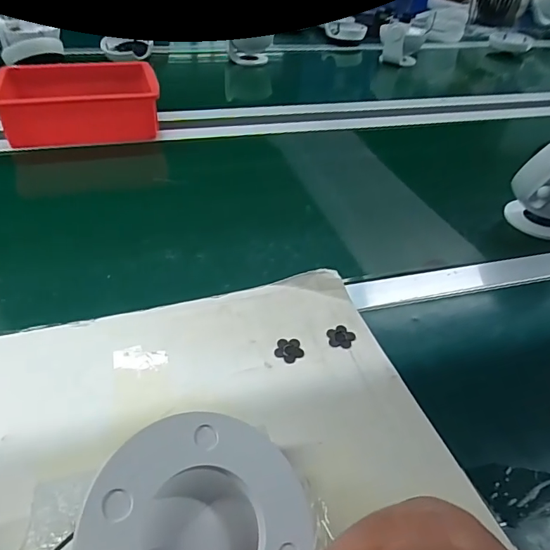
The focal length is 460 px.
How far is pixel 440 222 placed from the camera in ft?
1.98

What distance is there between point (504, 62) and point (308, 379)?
138.7 cm

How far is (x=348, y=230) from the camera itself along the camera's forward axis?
23.95 inches

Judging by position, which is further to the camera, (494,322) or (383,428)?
(494,322)

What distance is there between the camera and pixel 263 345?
42.2cm

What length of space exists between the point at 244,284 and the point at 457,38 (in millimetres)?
1332

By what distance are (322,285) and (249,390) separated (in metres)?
0.14

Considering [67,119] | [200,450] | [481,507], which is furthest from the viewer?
[67,119]

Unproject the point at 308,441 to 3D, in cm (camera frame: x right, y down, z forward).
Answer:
(2.6, 12.7, 34.9)

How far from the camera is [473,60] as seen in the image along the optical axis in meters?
1.59

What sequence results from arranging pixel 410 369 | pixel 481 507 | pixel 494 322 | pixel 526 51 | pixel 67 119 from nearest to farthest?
pixel 481 507, pixel 410 369, pixel 494 322, pixel 67 119, pixel 526 51

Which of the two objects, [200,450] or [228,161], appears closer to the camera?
[200,450]

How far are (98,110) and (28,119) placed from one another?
0.327ft

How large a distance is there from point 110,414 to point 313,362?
17.4cm

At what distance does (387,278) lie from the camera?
509mm

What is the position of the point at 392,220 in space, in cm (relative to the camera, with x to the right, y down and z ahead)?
(15.9, -7.3, 61.8)

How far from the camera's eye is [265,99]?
1180mm

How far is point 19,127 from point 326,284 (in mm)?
526

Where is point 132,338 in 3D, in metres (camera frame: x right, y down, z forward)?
(-0.129, 0.058, 0.414)

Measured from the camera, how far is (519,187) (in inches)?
23.10

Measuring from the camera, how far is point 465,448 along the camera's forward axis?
35.3cm

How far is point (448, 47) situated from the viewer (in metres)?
1.44

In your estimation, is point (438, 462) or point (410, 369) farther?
point (410, 369)
